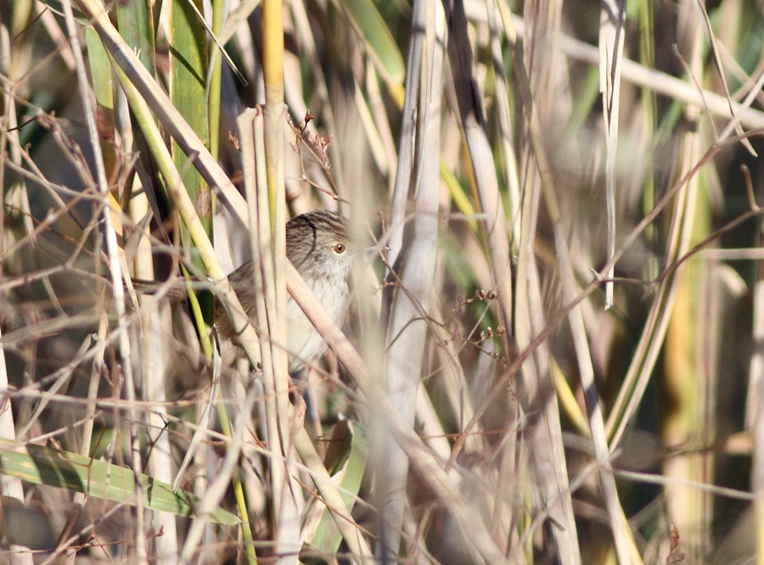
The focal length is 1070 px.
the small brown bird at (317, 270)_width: 3 centimeters
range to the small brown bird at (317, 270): 35 centimeters
